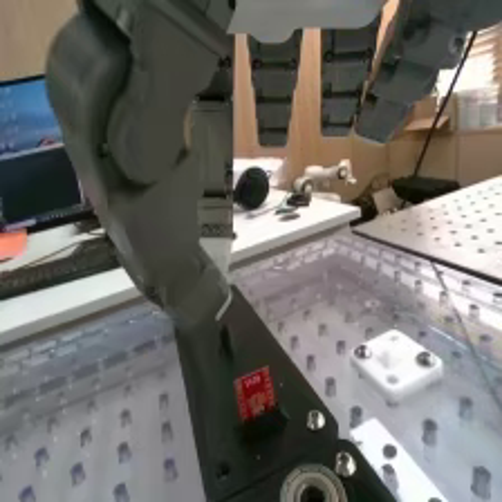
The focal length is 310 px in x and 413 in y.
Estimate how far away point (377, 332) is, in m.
0.226
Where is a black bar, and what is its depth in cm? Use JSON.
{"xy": [220, 449], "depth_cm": 15.6}
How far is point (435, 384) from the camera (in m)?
0.174
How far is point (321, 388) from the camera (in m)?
0.189
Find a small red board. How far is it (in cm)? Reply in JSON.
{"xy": [254, 393], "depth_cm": 16.3}
